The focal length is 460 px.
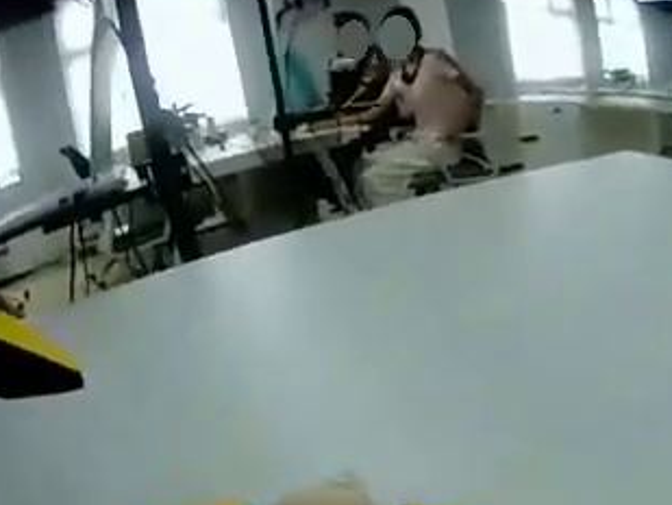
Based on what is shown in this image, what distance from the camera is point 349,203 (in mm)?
2134

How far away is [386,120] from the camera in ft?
7.179

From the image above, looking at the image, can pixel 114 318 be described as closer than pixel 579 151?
Yes

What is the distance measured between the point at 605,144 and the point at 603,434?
9.785ft

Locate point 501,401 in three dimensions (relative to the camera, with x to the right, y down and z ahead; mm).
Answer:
(82, 72, 206)

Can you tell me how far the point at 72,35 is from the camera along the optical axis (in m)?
3.434

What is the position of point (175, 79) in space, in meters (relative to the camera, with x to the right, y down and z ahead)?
(-1.461, -1.624, 3.831)

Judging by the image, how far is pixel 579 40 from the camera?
15.641 feet

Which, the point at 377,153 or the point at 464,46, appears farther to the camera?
the point at 464,46

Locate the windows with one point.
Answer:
[190, 40]

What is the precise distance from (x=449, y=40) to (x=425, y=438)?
398.9cm

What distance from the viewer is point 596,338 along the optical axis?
9.38 inches

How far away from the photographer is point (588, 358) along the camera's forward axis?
0.732 feet

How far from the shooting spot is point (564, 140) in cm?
266.6

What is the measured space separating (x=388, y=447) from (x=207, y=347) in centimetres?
16.5

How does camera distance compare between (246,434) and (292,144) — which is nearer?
(246,434)

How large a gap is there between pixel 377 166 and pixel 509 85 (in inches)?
104.46

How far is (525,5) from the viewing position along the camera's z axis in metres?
4.474
